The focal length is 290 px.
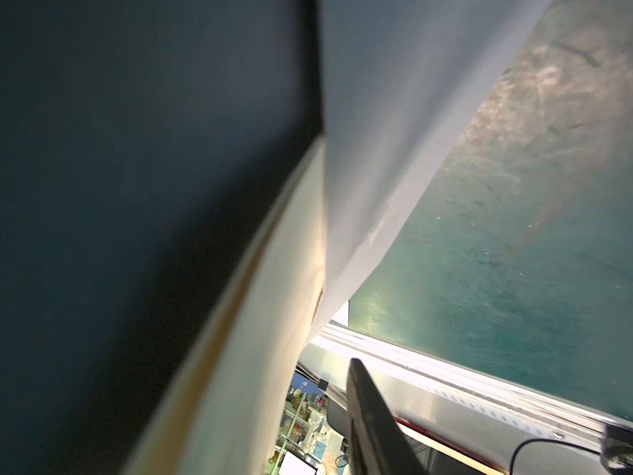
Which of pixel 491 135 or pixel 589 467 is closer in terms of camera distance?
pixel 491 135

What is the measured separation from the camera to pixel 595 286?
0.515 feet

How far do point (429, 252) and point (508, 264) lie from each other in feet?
0.133

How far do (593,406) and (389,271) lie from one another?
7.57 inches

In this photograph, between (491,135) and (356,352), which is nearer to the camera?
(491,135)

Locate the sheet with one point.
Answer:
(400,105)

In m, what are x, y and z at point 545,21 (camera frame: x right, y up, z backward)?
(0.065, 0.057, -0.084)

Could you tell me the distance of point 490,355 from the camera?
0.271m

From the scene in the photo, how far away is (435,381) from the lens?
39.1cm

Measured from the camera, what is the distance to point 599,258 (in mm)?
142

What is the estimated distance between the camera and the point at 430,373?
1.271ft

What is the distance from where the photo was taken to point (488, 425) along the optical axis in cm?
43.9

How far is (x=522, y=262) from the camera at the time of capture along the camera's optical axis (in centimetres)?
16.6

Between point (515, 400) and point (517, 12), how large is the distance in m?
0.353

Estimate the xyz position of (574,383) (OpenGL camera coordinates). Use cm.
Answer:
(19.4, -10.2, -24.6)

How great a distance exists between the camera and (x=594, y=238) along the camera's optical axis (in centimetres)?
13.5

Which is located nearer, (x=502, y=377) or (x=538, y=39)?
(x=538, y=39)

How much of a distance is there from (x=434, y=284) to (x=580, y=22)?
16.4 centimetres
